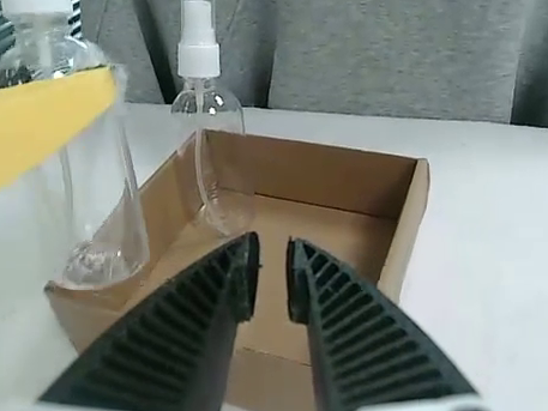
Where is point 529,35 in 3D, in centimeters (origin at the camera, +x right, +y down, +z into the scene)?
(21.7, -14.5, 44.9)

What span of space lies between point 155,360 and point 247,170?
297 mm

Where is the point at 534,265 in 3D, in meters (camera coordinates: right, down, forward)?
(0.168, 0.039, 0.346)

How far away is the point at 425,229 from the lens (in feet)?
1.265

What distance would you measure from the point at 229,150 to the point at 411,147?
0.641 feet

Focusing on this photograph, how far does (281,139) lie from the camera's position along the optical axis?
0.388m

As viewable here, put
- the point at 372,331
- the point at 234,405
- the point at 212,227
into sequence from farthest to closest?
the point at 212,227 → the point at 234,405 → the point at 372,331

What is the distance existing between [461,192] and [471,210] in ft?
0.080

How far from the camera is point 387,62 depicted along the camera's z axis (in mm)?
476

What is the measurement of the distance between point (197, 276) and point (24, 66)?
11.7 centimetres

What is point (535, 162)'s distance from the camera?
0.440 metres

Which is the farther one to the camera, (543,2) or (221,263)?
(543,2)

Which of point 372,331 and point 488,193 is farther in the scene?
point 488,193

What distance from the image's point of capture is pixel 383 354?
9.5cm

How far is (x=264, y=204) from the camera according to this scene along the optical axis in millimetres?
421

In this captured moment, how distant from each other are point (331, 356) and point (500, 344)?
23.8cm

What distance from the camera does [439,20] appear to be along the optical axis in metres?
0.442

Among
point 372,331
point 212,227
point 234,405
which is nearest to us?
point 372,331

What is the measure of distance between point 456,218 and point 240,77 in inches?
10.21

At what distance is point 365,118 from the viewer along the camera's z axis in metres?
0.522

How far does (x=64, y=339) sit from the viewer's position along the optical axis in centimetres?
33.2

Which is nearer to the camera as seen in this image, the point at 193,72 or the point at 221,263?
the point at 221,263

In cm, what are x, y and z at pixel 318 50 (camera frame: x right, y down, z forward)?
(4.0, -14.0, 48.4)
